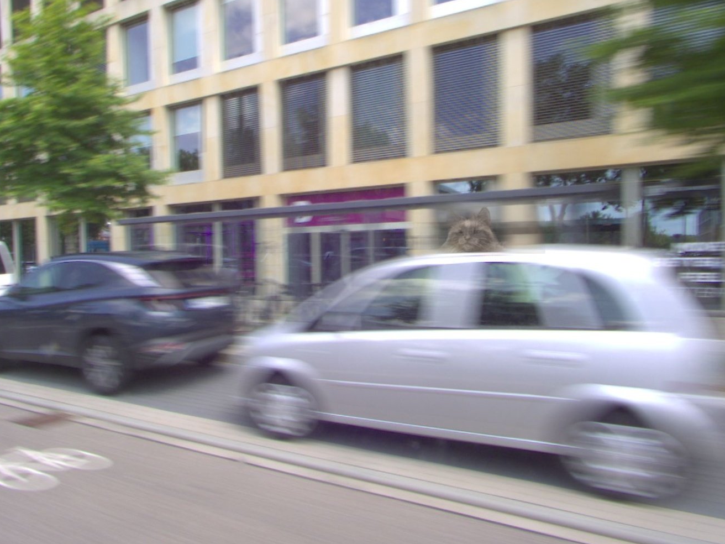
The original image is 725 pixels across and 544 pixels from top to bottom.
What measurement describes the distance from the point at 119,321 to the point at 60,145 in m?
8.73

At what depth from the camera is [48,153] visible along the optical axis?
12353 mm

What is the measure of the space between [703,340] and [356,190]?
46.6 feet

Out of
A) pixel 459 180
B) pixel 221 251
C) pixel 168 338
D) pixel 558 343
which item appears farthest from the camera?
pixel 221 251

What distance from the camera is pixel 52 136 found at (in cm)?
1236

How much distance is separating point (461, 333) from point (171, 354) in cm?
360

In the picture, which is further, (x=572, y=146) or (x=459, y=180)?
(x=459, y=180)

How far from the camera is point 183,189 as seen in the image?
20284 millimetres

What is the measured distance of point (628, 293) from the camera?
3.54m

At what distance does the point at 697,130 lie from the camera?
751cm

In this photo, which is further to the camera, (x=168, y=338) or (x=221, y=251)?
(x=221, y=251)

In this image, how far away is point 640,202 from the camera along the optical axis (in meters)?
13.7

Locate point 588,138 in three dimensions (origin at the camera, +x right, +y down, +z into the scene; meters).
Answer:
(5.69, -3.25, 14.19)

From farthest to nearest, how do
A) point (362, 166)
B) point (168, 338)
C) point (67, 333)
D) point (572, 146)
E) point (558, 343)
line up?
point (362, 166) → point (572, 146) → point (67, 333) → point (168, 338) → point (558, 343)

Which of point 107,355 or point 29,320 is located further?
point 29,320

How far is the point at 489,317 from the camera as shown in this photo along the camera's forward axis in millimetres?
4046

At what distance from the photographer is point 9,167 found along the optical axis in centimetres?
1308

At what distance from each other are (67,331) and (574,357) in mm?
5803

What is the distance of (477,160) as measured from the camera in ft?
49.7

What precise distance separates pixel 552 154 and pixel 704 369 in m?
11.7

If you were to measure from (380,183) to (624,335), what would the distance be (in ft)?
43.5

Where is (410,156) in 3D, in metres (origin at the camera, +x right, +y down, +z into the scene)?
(1.40, -3.29, 16.10)

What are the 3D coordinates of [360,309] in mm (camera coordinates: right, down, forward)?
(-21, 301, 4560)
